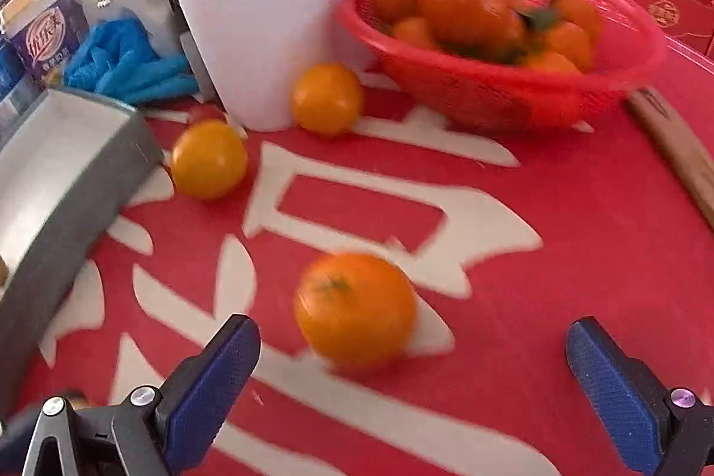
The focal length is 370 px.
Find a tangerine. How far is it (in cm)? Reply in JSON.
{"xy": [355, 310], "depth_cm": 9.5}
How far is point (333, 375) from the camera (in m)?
0.110
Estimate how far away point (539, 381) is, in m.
0.105
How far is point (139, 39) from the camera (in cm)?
19.5
